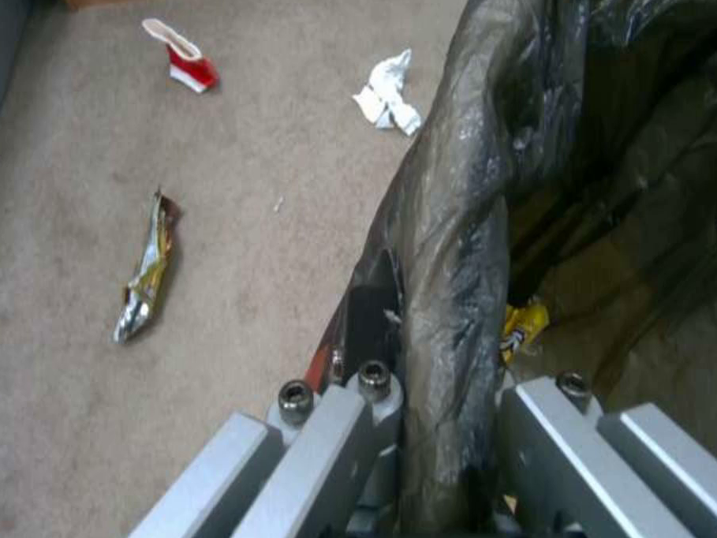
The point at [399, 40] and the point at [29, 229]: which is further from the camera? The point at [399, 40] is further away.
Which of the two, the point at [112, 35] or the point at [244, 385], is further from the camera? That's the point at [112, 35].
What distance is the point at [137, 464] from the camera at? Somewhere near 0.468 m.
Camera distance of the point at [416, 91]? I'd say 0.783 m.
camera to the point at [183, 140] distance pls Around 0.735 m.
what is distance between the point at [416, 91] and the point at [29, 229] About 0.718 m, straight-line.
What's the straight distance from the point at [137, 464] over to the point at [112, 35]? Close to 0.792 m.
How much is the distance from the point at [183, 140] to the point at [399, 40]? Roughly 0.485 m.
